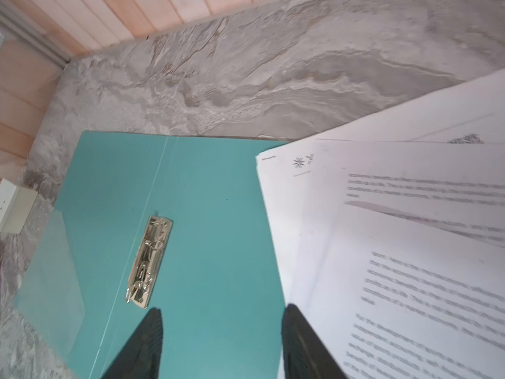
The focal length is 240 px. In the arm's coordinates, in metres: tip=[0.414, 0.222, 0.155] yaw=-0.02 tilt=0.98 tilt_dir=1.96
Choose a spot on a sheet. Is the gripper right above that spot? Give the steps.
Sheet: at (504, 108)
Where the gripper would land: (296, 303)
Gap right in the image ~ 0.165 m
Gap up in the image ~ 0.123 m
Image right, in the arm's axes = (cos(yaw), sin(yaw)) = (cos(-0.02), sin(-0.02)) = (1.000, -0.020)
Image up, in the arm's axes = (-sin(yaw), cos(yaw)) = (0.020, 1.000)
Move = gap right * image right + gap up * image up = 0.165 * (1.000, -0.020) + 0.123 * (0.020, 1.000) = (0.167, 0.120) m
New position = tip + move = (0.414, 0.222) + (0.167, 0.120) = (0.581, 0.342) m
Distance to move = sqrt(0.167**2 + 0.120**2) = 0.206 m
Lined up (within 0.02 m)? 0.206 >= 0.02, so no
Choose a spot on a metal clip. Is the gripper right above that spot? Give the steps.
Metal clip: at (152, 245)
Where the gripper would land: (296, 303)
Gap right in the image ~ -0.165 m
Gap up in the image ~ 0.058 m
Image right, in the arm's axes = (cos(yaw), sin(yaw)) = (cos(-0.02), sin(-0.02)) = (1.000, -0.020)
Image up, in the arm's axes = (-sin(yaw), cos(yaw)) = (0.020, 1.000)
Move = gap right * image right + gap up * image up = -0.165 * (1.000, -0.020) + 0.058 * (0.020, 1.000) = (-0.164, 0.061) m
New position = tip + move = (0.414, 0.222) + (-0.164, 0.061) = (0.250, 0.283) m
Distance to move = sqrt((-0.164)**2 + 0.061**2) = 0.175 m
Lined up (within 0.02 m)? 0.175 >= 0.02, so no
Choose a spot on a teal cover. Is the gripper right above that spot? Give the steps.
Teal cover: at (188, 179)
Where the gripper would land: (296, 303)
Gap right in the image ~ -0.116 m
Gap up in the image ~ 0.131 m
Image right, in the arm's axes = (cos(yaw), sin(yaw)) = (cos(-0.02), sin(-0.02)) = (1.000, -0.020)
Image up, in the arm's axes = (-sin(yaw), cos(yaw)) = (0.020, 1.000)
Move = gap right * image right + gap up * image up = -0.116 * (1.000, -0.020) + 0.131 * (0.020, 1.000) = (-0.113, 0.133) m
New position = tip + move = (0.414, 0.222) + (-0.113, 0.133) = (0.301, 0.355) m
Distance to move = sqrt((-0.113)**2 + 0.133**2) = 0.175 m
Lined up (within 0.02 m)? 0.175 >= 0.02, so no
